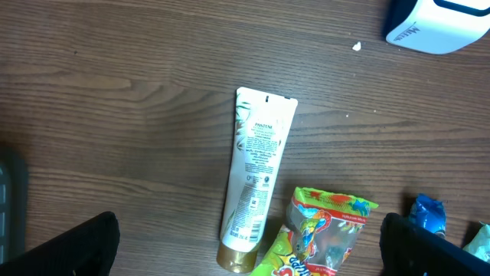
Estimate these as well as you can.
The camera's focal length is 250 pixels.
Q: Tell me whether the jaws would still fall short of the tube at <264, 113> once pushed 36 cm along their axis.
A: no
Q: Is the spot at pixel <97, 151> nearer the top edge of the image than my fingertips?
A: yes
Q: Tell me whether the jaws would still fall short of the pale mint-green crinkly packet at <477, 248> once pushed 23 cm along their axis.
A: no
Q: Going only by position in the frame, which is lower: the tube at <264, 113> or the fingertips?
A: the fingertips
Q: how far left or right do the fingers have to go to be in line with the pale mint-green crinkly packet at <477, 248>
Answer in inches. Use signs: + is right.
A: 12.6
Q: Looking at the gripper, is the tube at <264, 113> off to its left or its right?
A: right
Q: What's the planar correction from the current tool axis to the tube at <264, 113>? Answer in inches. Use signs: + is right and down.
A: [0.9, 1.3]
